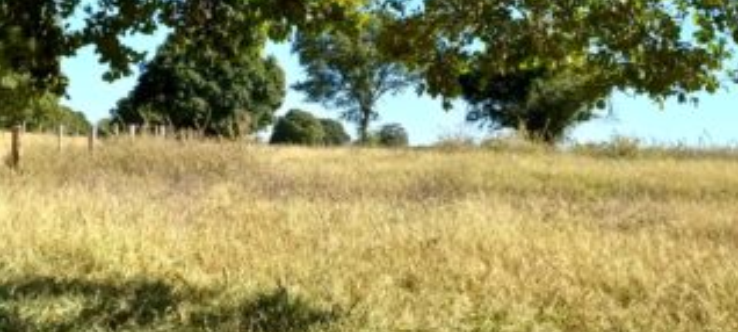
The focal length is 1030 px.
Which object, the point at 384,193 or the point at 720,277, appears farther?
the point at 384,193

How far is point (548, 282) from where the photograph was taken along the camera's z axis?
26.3ft

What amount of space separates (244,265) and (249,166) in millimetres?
10968

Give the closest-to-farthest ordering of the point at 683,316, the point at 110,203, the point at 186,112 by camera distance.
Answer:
the point at 683,316 < the point at 110,203 < the point at 186,112

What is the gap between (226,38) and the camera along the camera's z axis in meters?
6.42

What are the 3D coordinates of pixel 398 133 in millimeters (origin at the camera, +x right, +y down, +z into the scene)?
(1947, -2194, 69982)

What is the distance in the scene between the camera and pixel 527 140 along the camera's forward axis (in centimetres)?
3102

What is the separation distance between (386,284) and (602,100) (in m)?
2.23

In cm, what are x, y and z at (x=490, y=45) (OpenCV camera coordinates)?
(93, -92, 792)

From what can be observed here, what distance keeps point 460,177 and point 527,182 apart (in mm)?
1332

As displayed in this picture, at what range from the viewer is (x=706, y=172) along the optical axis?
2203cm

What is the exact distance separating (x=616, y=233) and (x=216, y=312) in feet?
19.2

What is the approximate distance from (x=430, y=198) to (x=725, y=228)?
4.49 metres

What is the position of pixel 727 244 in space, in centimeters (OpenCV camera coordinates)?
(365, 81, 1064)

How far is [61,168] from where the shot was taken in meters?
18.6

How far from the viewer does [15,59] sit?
227 inches

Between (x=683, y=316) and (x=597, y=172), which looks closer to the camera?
(x=683, y=316)

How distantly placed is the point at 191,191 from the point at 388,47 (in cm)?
733

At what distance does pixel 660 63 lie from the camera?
24.0ft

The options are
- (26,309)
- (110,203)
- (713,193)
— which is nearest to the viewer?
(26,309)

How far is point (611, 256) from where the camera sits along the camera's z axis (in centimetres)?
898

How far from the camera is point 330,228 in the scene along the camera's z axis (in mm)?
10473

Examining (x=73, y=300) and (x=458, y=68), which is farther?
(x=458, y=68)
